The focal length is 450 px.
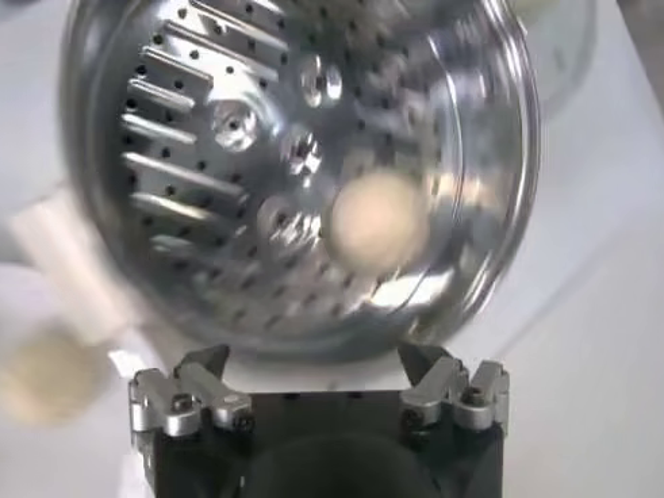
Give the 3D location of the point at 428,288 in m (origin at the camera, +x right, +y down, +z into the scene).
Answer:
(0.069, 0.029, 0.328)

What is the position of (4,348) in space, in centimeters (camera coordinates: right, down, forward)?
(-29.0, 8.8, 37.2)

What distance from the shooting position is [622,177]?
667 mm

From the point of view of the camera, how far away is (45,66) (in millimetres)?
383

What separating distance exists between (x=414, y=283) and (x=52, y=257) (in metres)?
0.237

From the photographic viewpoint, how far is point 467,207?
34.8cm

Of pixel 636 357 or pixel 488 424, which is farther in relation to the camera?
pixel 636 357

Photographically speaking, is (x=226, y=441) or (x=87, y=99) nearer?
(x=226, y=441)

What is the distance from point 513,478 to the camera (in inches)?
23.55

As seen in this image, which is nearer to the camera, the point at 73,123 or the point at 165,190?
the point at 73,123

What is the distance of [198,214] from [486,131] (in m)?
0.221

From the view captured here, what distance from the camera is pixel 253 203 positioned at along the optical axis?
316 millimetres

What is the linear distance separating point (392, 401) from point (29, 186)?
383 millimetres

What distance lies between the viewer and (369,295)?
1.107ft

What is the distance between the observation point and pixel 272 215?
0.321m

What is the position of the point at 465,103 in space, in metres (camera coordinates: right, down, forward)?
(0.104, -0.113, 0.355)

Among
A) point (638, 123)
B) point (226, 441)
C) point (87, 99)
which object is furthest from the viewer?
point (638, 123)

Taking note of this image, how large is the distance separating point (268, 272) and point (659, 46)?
28.12 inches

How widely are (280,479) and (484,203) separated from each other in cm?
26.8

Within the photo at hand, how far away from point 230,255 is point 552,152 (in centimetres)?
49.2

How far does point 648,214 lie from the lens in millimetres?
690

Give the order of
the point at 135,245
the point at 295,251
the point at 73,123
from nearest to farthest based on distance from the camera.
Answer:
the point at 73,123 → the point at 135,245 → the point at 295,251

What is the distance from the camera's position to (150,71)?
28.4 centimetres
